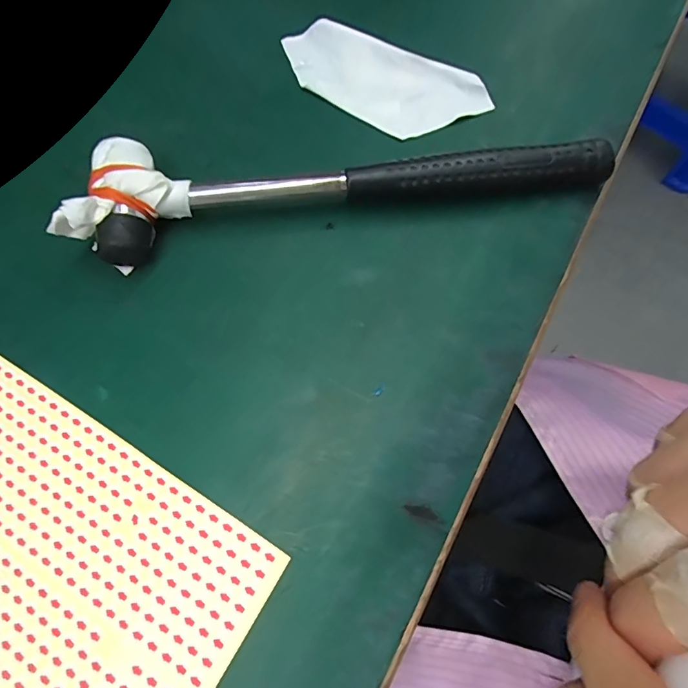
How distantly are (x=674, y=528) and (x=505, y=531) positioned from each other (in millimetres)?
187

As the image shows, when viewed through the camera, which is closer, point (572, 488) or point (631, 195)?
point (572, 488)

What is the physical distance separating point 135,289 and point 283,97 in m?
0.138

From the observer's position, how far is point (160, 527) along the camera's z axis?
185mm

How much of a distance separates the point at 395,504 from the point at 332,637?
0.055 meters

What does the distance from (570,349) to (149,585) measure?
111.8cm

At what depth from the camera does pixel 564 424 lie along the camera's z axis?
29.4cm

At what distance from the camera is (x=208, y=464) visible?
19.3 centimetres

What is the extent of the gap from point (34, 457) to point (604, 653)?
0.723 feet

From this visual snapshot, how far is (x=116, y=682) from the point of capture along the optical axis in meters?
0.167

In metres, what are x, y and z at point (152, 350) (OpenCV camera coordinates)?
(-0.090, 0.003, 0.210)

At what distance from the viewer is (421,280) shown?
215mm

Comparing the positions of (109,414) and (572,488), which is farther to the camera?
(572,488)

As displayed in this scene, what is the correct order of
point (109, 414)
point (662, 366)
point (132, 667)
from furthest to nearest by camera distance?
point (662, 366) → point (109, 414) → point (132, 667)

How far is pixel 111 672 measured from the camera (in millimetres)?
168

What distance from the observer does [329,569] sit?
0.585 feet

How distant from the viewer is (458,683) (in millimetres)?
253

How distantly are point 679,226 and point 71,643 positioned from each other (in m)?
1.313

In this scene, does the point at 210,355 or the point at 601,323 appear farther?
the point at 601,323

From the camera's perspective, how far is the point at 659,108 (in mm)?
921

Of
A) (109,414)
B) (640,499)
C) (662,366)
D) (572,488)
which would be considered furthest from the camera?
(662,366)

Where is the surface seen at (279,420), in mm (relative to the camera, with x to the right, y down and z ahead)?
(-29, 34, 198)

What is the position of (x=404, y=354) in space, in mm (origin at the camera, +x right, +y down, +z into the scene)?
(28, 5, 207)
